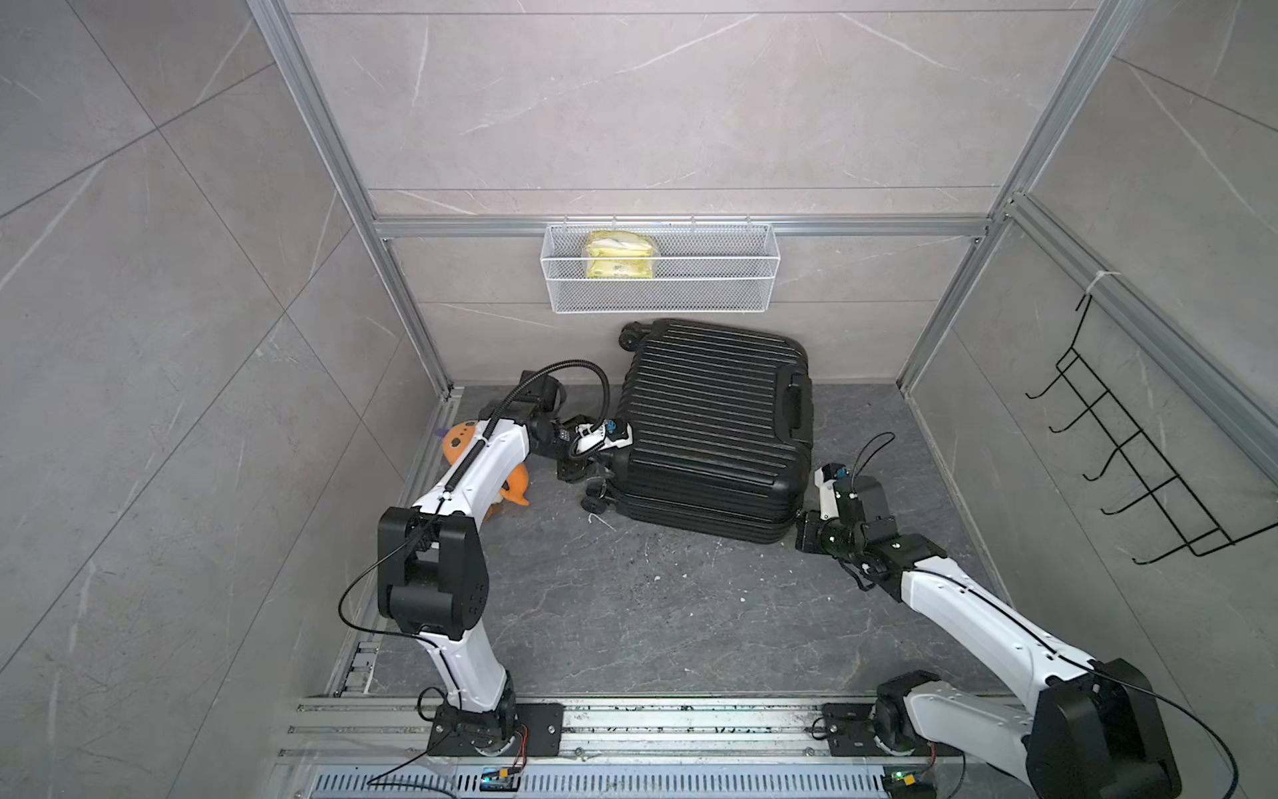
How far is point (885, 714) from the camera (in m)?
0.664
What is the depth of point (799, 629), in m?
0.852
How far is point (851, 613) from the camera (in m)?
0.868
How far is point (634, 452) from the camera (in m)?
0.828
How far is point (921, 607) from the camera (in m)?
0.571
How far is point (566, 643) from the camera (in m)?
0.841
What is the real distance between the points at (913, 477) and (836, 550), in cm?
44.6
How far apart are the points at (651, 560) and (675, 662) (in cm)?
18.6
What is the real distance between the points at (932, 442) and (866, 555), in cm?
69.5
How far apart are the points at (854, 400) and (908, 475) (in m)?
0.227
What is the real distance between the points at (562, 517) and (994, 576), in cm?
87.9
